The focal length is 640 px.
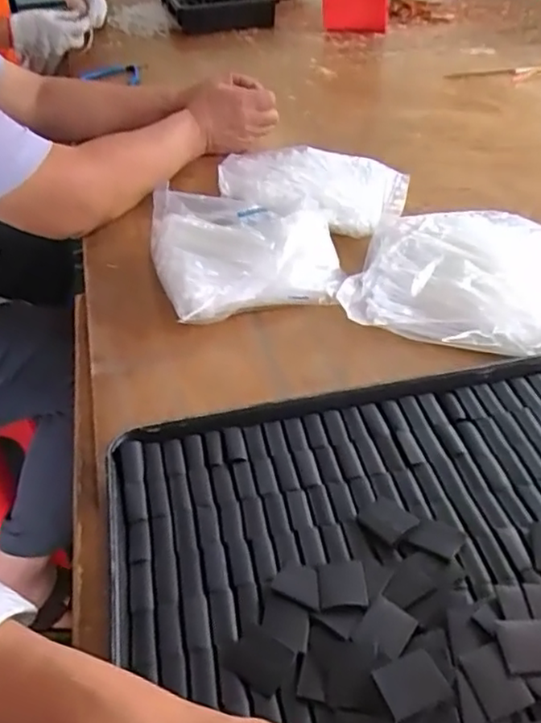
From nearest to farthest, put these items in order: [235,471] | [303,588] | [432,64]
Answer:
[303,588] → [235,471] → [432,64]

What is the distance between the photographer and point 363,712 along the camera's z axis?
1.057 ft

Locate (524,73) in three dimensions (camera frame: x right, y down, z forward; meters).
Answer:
(0.458, -0.519, 1.131)

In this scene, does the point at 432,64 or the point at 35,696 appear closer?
the point at 35,696

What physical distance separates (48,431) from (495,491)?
0.775m

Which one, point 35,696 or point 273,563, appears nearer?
point 35,696

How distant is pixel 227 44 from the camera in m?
1.302

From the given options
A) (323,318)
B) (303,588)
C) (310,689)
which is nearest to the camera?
(310,689)

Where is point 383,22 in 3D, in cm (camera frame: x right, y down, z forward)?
(24.0, -71.8, 132.3)

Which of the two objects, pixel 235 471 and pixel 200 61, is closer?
pixel 235 471

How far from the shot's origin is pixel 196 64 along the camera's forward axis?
125.8cm

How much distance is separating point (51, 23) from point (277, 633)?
3.808ft

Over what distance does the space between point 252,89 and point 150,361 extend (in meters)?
0.490

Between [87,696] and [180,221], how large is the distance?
47.8 cm

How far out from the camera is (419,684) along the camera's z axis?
0.323 m

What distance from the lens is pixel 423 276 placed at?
59.4 centimetres

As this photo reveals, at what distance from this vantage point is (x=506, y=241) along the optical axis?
1.978 feet

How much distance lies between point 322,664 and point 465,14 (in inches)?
60.03

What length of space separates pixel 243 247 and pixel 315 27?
1.029 m

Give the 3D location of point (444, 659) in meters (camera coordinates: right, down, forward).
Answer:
(0.089, 0.152, 0.337)

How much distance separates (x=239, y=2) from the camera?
4.396 ft

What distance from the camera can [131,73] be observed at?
1.176 meters

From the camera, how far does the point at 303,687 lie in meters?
0.336
